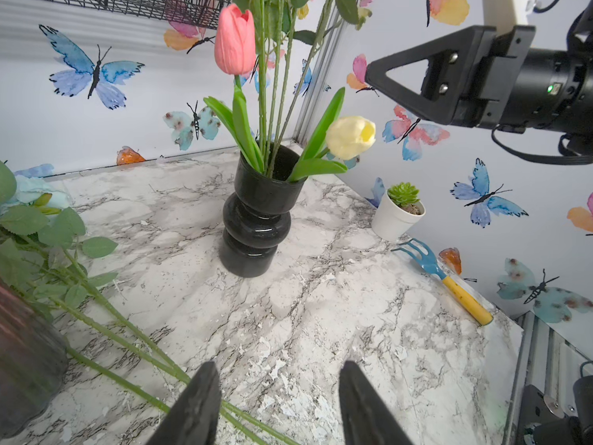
Compute the distance along the gripper's forward axis from the finger tips to the blue flowers at (62, 227). I'd say 26.0 cm.
to reach the blue flowers at (62, 227) do the jaws go right? Answer yes or no. No.
